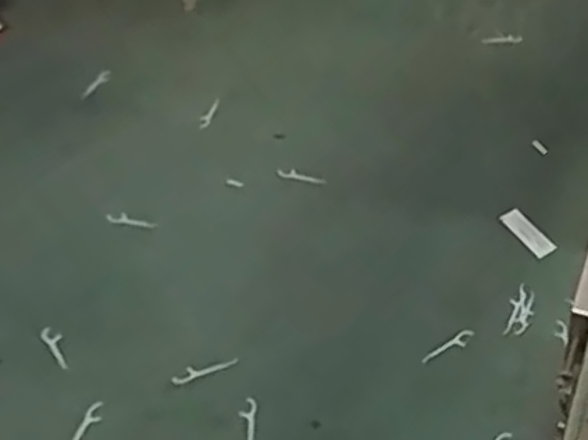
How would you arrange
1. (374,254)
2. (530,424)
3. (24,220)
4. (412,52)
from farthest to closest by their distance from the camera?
(412,52)
(24,220)
(374,254)
(530,424)

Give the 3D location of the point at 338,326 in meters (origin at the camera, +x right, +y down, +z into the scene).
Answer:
(0.058, 0.133, 1.072)

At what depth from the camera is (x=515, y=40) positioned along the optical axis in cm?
149.5

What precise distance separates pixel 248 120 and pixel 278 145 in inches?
2.94

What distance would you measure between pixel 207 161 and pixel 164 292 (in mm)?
246

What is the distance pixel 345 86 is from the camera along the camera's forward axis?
4.935 feet

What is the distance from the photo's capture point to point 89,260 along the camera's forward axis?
1245mm

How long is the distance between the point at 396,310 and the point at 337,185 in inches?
10.84

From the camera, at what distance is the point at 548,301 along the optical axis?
3.419 ft

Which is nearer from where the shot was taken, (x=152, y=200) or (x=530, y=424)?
(x=530, y=424)

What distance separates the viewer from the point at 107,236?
1272mm

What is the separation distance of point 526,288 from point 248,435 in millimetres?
382

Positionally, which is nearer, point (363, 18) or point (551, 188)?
point (551, 188)

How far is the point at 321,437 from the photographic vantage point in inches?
37.82

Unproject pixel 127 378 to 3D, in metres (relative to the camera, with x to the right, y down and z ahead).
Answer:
(-0.185, 0.187, 1.083)

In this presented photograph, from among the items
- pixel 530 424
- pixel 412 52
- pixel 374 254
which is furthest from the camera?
pixel 412 52

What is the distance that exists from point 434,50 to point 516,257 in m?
0.564

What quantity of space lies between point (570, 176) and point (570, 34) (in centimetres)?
43.5

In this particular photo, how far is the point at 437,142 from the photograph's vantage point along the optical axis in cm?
135.5

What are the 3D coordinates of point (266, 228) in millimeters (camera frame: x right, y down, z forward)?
(-32, 12, 1234)

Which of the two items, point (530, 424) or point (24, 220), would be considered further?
point (24, 220)

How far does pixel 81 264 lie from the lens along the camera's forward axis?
1241mm

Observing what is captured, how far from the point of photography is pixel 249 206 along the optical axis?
1278 millimetres
